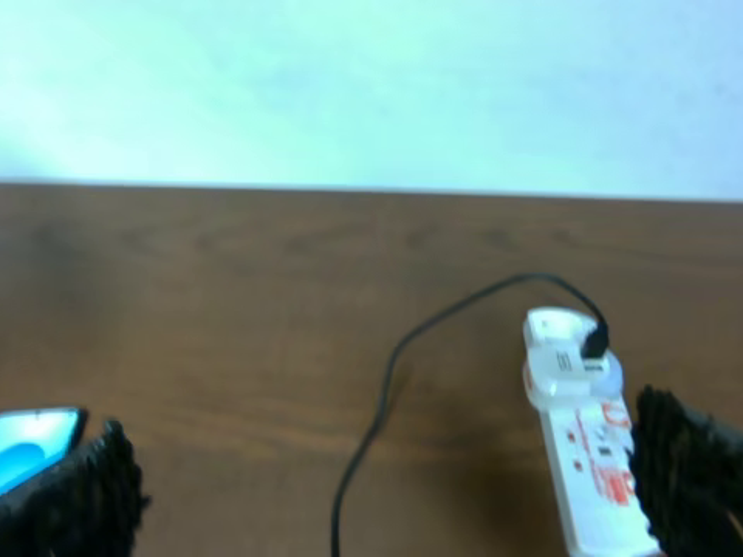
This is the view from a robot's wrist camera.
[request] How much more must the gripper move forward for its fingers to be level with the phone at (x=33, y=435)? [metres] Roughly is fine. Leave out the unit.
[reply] 0.24
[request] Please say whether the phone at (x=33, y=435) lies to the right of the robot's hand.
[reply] no
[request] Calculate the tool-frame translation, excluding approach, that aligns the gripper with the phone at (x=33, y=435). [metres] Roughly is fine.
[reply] left 0.27, down 0.21
